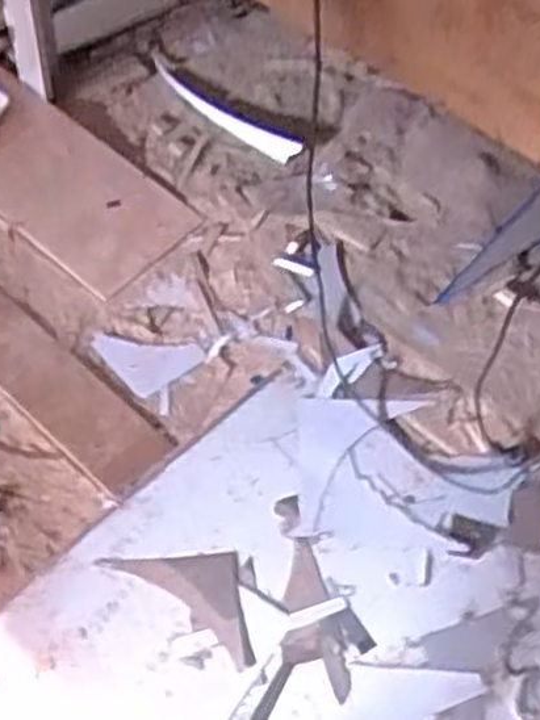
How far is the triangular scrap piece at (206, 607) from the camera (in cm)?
139.2
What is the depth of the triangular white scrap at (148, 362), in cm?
164.2
